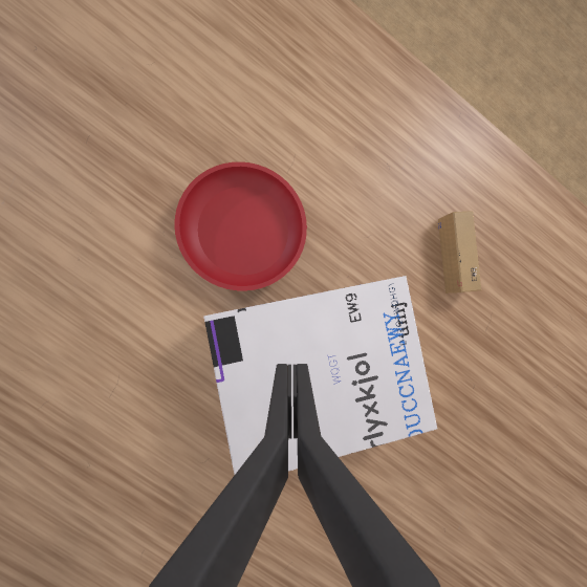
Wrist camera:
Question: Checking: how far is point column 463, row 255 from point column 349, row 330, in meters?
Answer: 0.111

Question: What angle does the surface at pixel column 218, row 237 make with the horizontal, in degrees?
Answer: 0

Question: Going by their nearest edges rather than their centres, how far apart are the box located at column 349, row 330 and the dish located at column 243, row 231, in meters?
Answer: 0.011

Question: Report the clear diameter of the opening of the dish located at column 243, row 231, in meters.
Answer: 0.083

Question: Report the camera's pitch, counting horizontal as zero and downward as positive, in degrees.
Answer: 83

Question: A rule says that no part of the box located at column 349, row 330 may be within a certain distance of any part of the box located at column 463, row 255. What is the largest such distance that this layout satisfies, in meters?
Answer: 0.052

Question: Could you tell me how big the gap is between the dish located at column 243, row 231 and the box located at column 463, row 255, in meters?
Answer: 0.112

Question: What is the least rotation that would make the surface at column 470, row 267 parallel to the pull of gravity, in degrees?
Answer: 90

